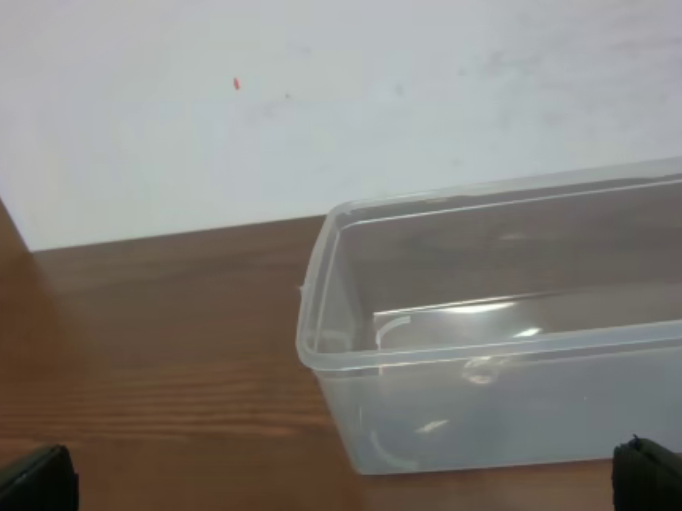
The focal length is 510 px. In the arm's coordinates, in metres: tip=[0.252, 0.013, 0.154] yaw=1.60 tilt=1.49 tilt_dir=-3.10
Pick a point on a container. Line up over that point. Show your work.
Container: at (553, 314)
Where the gripper would land: below the image
Error right in the image ≈ 0.121 m
Error up in the image ≈ 0.261 m
Image right, in the arm's axes = (cos(yaw), sin(yaw)) = (cos(1.60), sin(1.60)) = (-0.029, 1.000)
Image up, in the arm's axes = (-sin(yaw), cos(yaw)) = (-1.000, -0.029)
Move = error right × image right + error up × image up = 0.121 × (-0.029, 1.000) + 0.261 × (-1.000, -0.029) = (-0.265, 0.113) m
New position = tip + move = (0.252, 0.013) + (-0.265, 0.113) = (-0.013, 0.126) m
Distance to move = √((-0.265)² + 0.113²) = 0.288 m
Lined up to begin with (within 0.02 m)? 0.288 ≥ 0.02, so no
